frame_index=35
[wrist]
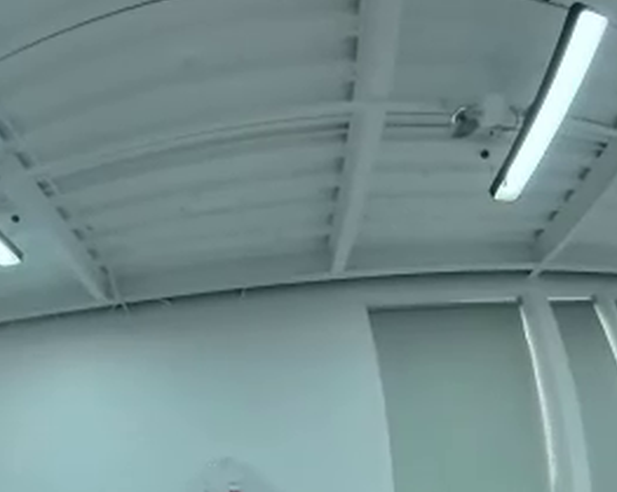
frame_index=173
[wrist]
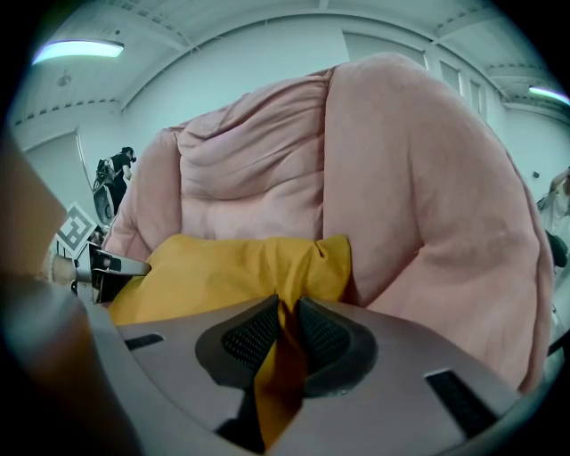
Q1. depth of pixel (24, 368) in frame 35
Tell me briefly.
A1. Around 8.2 ft.

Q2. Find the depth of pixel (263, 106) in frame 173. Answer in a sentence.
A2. That's 0.6 ft.

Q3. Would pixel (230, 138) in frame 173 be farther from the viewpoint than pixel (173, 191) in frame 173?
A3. no

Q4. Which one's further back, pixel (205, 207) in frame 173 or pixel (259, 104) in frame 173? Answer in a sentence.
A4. The more distant is pixel (205, 207) in frame 173.

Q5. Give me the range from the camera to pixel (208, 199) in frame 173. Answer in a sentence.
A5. Pixel (208, 199) in frame 173 sits about 0.8 ft away.

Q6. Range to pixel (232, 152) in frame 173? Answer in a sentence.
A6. I'd estimate 0.7 ft.

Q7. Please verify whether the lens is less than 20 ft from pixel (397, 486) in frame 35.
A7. yes

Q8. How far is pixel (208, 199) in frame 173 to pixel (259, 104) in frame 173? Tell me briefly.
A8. 0.7 ft or so.

